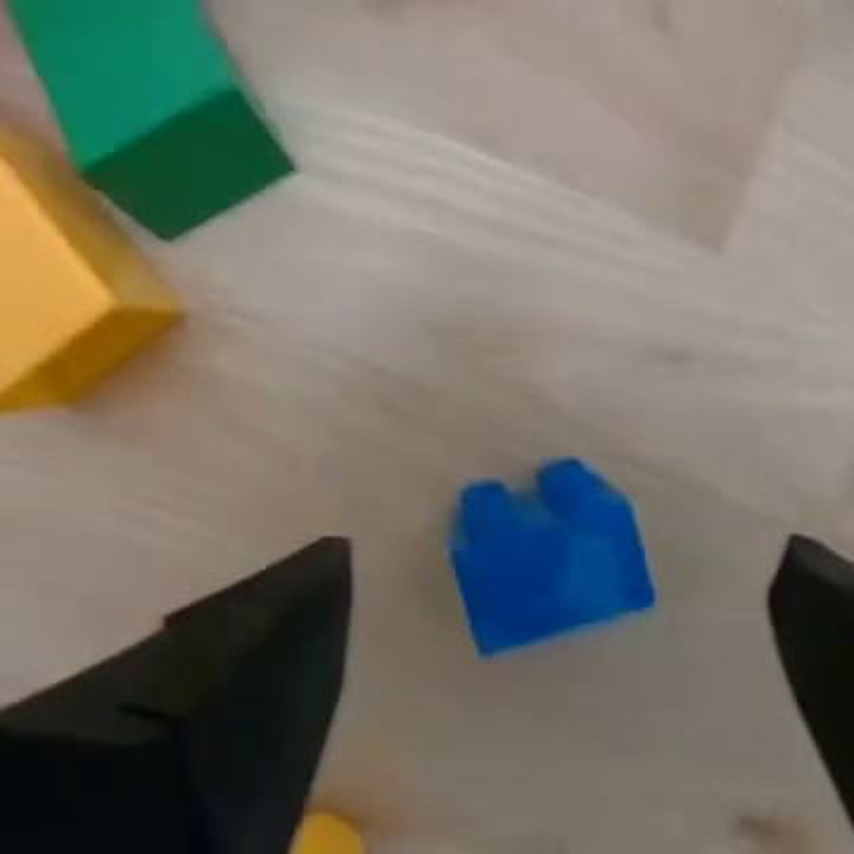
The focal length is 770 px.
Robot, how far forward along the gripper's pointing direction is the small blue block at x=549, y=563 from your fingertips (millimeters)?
15

